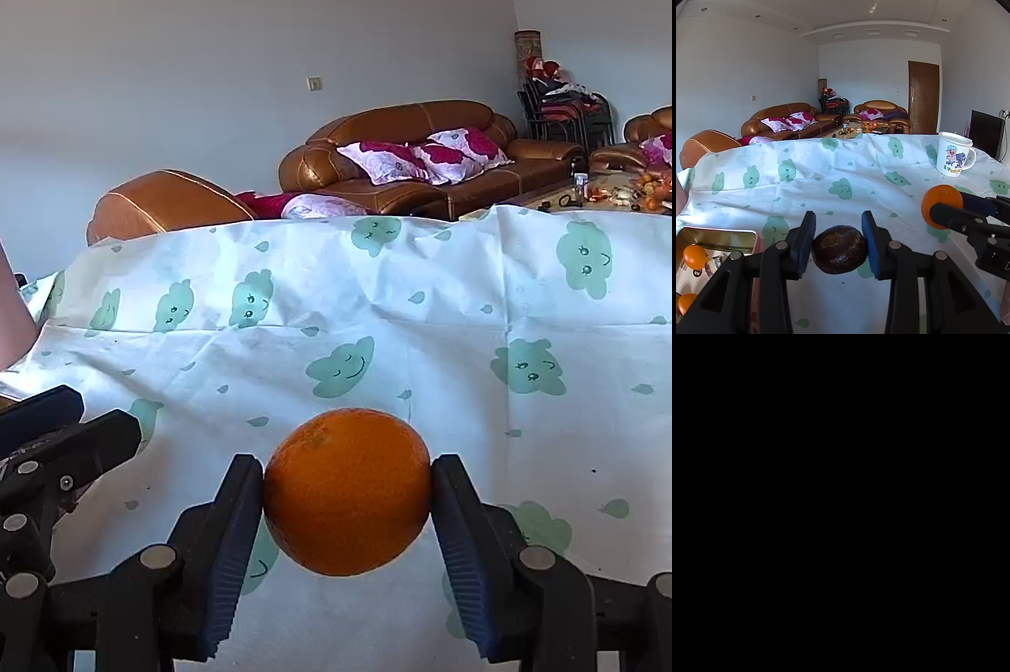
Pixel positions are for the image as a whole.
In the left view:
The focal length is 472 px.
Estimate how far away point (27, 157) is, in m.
1.858
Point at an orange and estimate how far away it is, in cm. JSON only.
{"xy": [347, 493], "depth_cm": 10.5}
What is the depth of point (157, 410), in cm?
29.8
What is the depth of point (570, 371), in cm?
26.5
